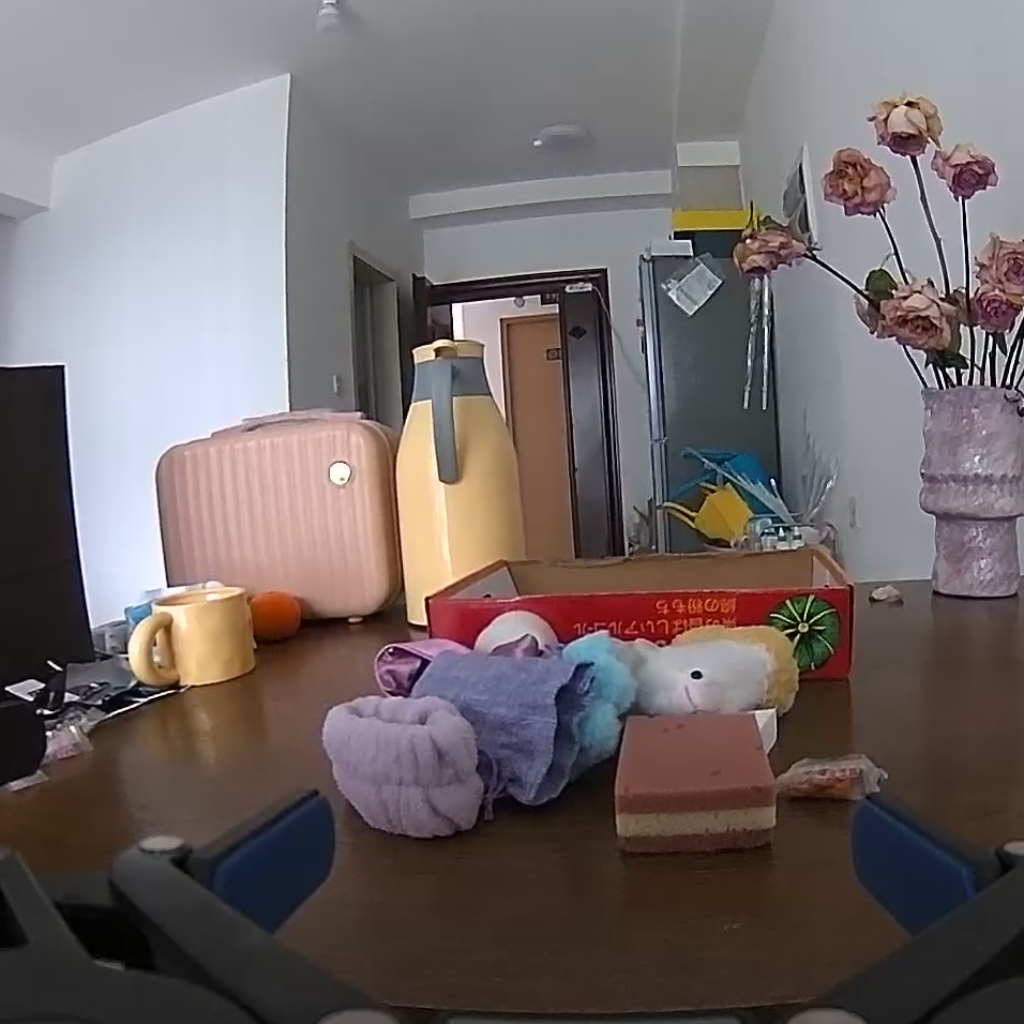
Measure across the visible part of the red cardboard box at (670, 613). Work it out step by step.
True size ≈ 32.7 cm
Edges: (427, 613), (852, 613)
Size in the image = 852 - 427 = 425 px
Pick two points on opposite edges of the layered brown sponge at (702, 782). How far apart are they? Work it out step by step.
True size ≈ 6.9 cm
Edges: (615, 784), (773, 781)
Size in the image = √((773 - 615)² + (784 - 781)²) = 158 px
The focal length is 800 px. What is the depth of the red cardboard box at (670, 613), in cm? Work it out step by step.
Depth = focal length × true size / size in the image = 800 × 32.7 / 425 = 61.6 cm
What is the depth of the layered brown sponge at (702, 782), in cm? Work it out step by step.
Depth = focal length × true size / size in the image = 800 × 6.9 / 158 = 34.9 cm
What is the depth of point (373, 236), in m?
3.947
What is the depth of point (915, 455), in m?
1.653
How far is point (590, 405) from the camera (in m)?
5.099
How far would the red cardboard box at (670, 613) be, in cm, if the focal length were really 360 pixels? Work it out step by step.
Depth = focal length × true size / size in the image = 360 × 32.7 / 425 = 27.7 cm
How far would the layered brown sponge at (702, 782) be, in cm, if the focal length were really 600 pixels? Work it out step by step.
Depth = focal length × true size / size in the image = 600 × 6.9 / 158 = 26.2 cm
